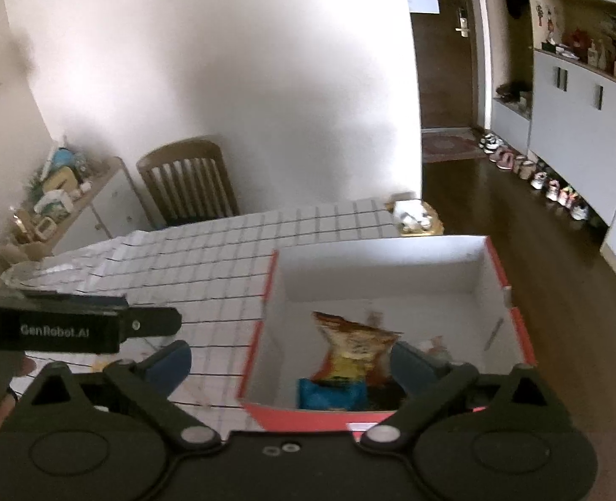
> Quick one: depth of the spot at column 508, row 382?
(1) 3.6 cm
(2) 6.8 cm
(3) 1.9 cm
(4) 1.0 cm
2
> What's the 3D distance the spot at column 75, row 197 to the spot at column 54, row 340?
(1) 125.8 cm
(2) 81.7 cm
1
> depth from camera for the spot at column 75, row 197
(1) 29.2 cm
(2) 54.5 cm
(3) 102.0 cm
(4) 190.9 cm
3
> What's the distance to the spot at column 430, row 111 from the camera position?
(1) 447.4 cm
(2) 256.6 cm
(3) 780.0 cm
2
